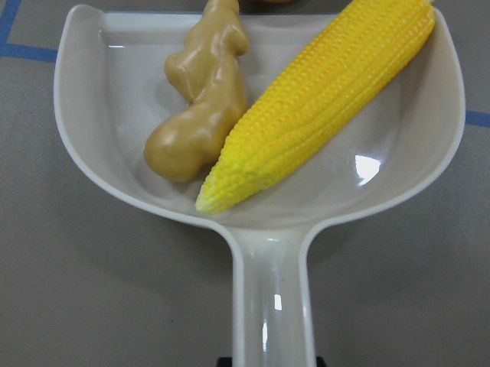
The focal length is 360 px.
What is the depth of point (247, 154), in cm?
18.7
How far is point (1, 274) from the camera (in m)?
0.206
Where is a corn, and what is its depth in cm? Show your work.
Pixel: (373, 38)
Opposite edges: (281, 73), (337, 131)
Size in the image = √((337 - 281)² + (131 - 73)²) = 81 px
Physical size ≈ 4.7 cm
Distance = focal length · physical size / size in the image = 360 · 4.7 / 81 = 20.9 cm
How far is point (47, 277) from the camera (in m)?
0.206
